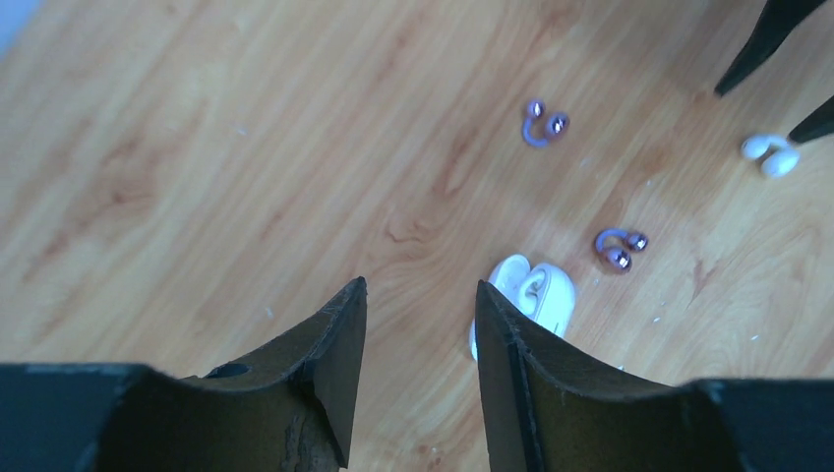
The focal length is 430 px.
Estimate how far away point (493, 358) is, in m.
0.108
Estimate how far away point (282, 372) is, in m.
0.073
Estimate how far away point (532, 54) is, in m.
0.277
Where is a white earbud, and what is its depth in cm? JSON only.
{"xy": [780, 162], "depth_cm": 24.0}
